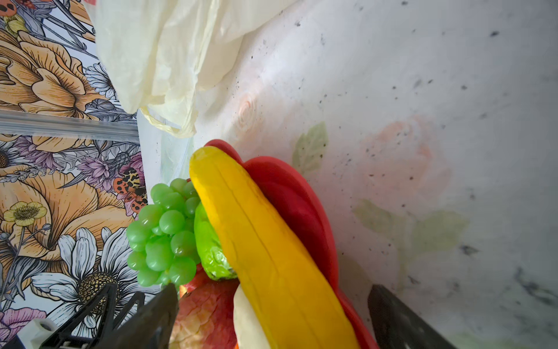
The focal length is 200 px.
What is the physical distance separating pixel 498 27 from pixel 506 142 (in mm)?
44

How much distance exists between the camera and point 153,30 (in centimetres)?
11.1

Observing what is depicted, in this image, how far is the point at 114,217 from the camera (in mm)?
590

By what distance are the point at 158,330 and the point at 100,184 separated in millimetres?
706

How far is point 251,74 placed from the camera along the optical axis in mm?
196

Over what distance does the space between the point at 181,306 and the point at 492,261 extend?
17.1 centimetres

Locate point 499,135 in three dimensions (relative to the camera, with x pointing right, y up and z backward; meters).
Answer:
(0.094, 0.019, -0.081)

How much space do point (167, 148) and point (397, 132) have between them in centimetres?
43.1

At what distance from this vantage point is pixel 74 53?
42.1 centimetres

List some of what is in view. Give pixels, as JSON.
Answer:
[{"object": "banana", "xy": [265, 241]}]

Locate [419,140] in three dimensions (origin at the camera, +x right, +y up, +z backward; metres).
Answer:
(0.076, 0.021, -0.101)

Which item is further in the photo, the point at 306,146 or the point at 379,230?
the point at 306,146

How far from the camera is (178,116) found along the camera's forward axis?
18.1 centimetres

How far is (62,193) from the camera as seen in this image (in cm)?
53.6

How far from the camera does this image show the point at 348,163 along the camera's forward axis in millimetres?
129

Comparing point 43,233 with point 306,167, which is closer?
point 306,167

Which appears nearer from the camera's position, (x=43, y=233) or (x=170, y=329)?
(x=170, y=329)

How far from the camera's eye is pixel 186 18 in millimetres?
108
